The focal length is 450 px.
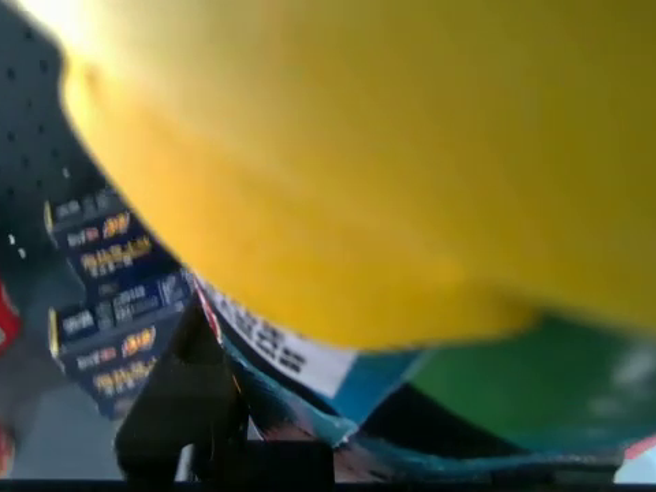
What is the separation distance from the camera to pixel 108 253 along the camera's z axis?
35.4 centimetres

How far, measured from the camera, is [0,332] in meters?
0.358

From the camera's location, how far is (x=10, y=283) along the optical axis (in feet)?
1.300

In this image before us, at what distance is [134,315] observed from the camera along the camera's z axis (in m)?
0.274

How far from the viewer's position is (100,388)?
29.4cm

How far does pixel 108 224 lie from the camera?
341 mm

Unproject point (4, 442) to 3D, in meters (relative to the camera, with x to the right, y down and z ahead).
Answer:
(-0.231, 0.141, 0.301)

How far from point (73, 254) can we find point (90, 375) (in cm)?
10.8

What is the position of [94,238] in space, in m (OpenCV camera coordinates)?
(-0.185, -0.006, 0.342)

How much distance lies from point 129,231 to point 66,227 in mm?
46

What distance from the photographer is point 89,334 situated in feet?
0.872

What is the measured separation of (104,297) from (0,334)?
0.160 meters

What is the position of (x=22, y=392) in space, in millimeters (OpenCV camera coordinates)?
(-246, 118, 341)

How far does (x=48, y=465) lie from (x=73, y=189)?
0.233 metres

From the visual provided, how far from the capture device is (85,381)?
28.3 centimetres

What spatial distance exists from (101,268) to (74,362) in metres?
0.110

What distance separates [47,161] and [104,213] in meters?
0.097

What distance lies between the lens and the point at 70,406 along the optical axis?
0.335 metres
